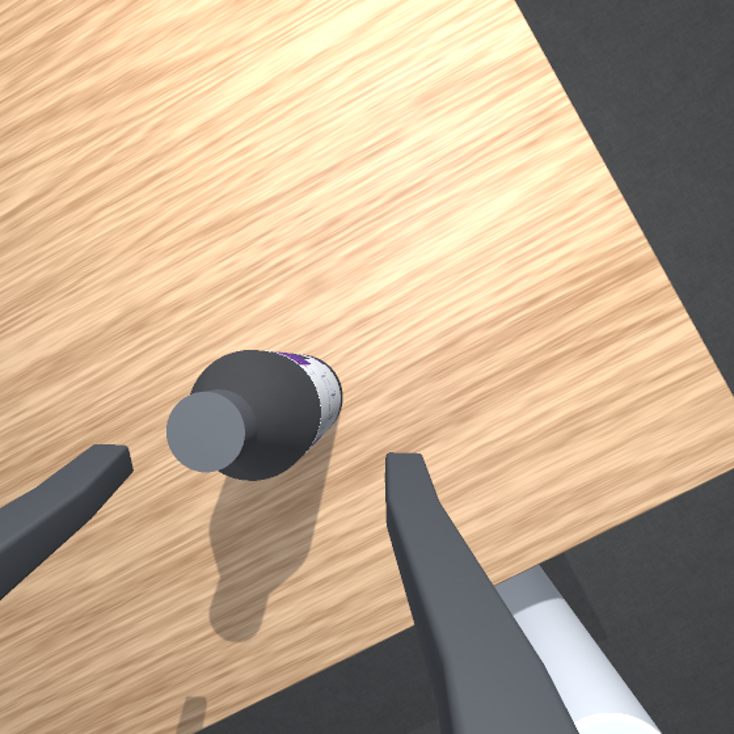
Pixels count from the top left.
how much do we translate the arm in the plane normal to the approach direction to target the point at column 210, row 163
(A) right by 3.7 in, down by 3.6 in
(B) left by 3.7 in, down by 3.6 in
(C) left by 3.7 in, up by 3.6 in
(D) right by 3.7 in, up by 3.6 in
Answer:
(C)
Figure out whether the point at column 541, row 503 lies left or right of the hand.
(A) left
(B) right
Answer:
(B)
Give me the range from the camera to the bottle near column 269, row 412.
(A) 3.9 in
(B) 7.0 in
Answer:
(B)
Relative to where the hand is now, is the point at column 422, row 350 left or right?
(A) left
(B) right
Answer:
(B)
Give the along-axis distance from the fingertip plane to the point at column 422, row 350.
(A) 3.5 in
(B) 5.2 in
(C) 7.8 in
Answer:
(C)
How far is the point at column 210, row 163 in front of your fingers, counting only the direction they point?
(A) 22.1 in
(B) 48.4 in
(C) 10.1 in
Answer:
(C)
